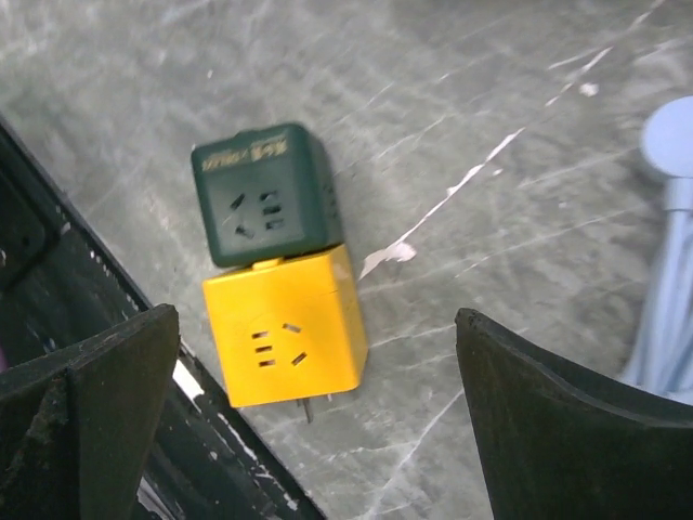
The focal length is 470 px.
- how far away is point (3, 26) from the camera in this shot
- 30.0 centimeters
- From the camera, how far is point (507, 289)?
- 24.5 centimeters
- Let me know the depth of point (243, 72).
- 27.2 centimeters
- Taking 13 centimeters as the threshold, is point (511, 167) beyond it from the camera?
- yes
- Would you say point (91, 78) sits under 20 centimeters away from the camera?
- no
